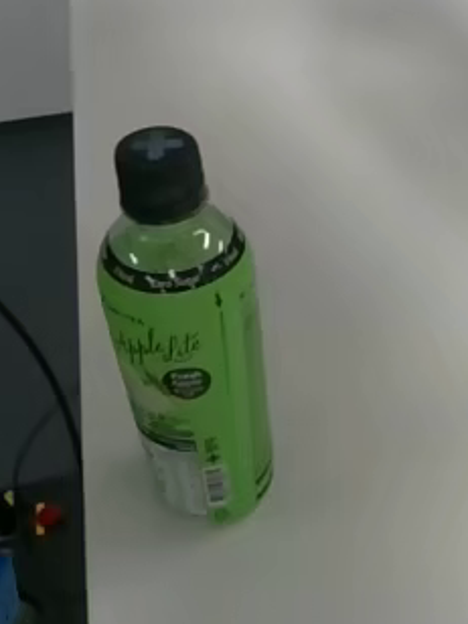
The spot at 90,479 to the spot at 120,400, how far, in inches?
around 2.1 inches

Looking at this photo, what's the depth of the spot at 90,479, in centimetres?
around 42.7 centimetres

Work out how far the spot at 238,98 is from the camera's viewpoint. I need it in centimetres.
around 70.8 centimetres

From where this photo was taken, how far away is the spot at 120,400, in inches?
around 18.2 inches

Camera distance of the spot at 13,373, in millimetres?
around 1491 millimetres

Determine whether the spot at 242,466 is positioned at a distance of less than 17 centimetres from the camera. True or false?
false

